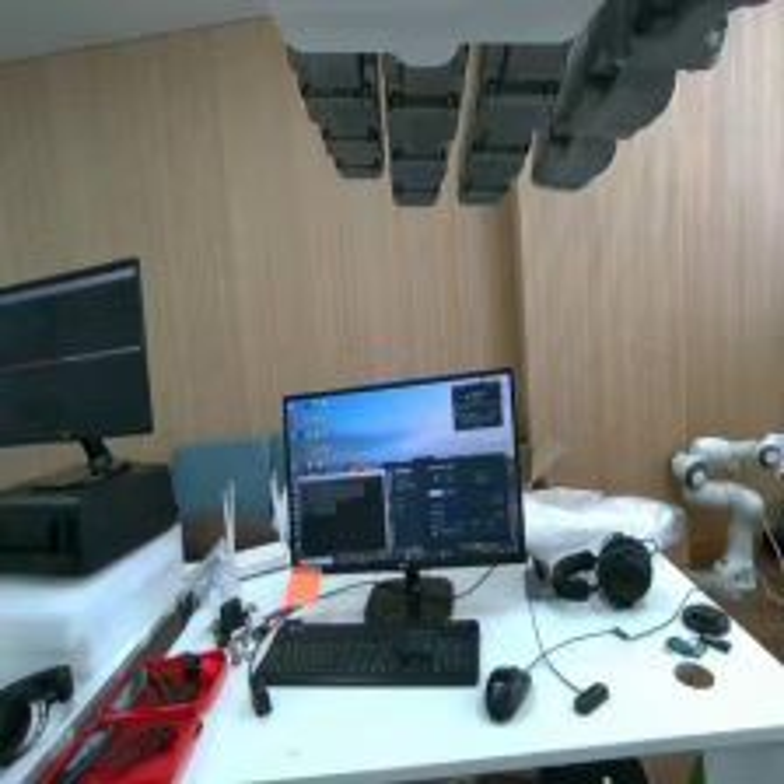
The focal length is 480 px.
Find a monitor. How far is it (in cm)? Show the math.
Position in the image: (411, 477)
Edge pixels: (292, 505), (519, 488)
Size in the image = sqrt((519 - 292)**2 + (505 - 488)**2) = 228 px
Actual size ~ 52.6 cm
Distance from the camera = focal length * actual size / size in the image = 480 * 52.6 / 228 = 110.7 cm
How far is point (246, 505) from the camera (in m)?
2.623
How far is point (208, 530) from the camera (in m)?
2.519
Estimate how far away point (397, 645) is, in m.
0.969
